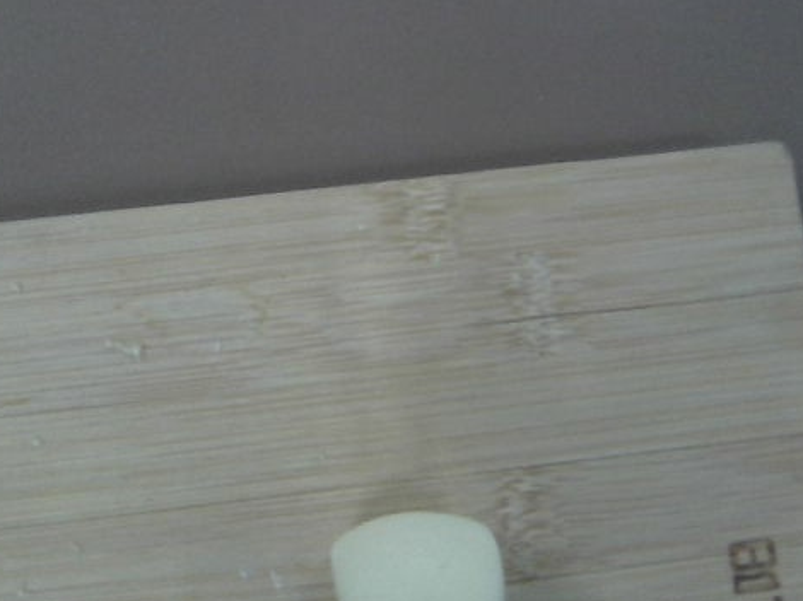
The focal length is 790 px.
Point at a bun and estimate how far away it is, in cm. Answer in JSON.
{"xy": [421, 572], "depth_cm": 14.1}
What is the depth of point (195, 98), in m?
0.196
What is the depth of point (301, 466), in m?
0.168
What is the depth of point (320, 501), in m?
0.167
